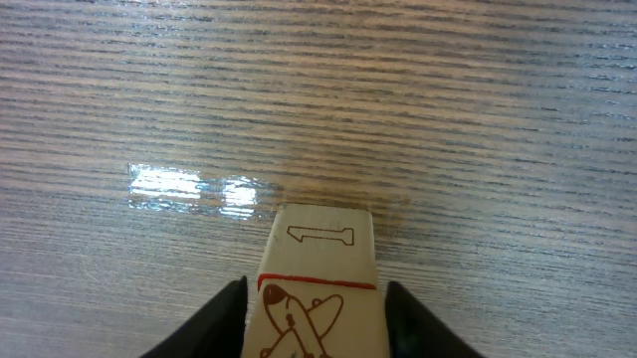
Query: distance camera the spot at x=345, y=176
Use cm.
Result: 9.8 cm
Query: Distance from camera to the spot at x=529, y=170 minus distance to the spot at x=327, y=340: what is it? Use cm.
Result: 2.6 cm
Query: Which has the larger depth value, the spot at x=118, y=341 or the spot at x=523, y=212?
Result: the spot at x=118, y=341
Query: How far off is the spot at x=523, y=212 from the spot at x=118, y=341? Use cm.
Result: 18.3 cm
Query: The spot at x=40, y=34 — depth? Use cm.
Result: 8.5 cm
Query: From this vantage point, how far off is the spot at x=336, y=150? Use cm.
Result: 9.4 cm
